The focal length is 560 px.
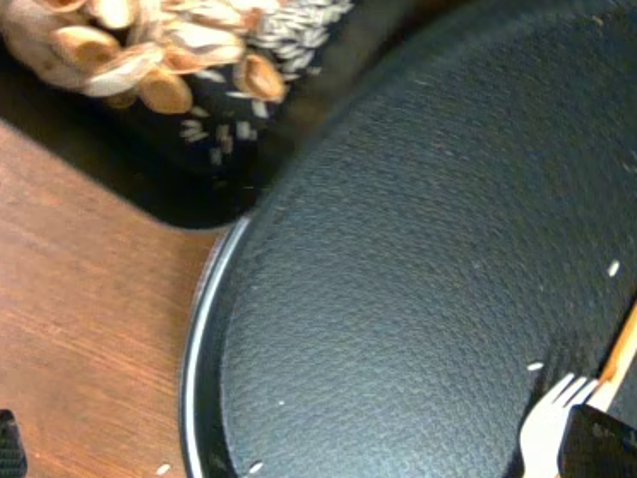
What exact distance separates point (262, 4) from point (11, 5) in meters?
0.080

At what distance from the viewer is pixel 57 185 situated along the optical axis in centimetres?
20.3

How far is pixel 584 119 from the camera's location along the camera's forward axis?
0.211 metres

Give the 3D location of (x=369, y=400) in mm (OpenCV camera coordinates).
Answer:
(22, 72, 248)

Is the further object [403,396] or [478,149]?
[403,396]

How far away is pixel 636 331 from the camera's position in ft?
0.810

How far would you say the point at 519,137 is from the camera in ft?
0.693

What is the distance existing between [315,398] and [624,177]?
0.155 m

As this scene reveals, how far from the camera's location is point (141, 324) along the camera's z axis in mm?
227

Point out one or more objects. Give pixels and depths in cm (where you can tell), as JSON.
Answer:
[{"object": "fork", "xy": [550, 436]}, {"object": "shallow black tray", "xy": [196, 187], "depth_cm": 19.8}]

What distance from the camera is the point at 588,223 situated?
226 mm

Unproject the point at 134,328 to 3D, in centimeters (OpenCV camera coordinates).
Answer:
(-7.6, 3.7, 22.7)

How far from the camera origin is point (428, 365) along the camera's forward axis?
0.801 ft

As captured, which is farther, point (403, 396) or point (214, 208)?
point (403, 396)

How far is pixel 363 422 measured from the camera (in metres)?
0.252

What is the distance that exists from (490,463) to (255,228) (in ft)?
0.538

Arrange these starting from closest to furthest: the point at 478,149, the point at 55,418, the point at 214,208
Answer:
the point at 214,208
the point at 478,149
the point at 55,418

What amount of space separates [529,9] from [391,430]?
0.598 ft
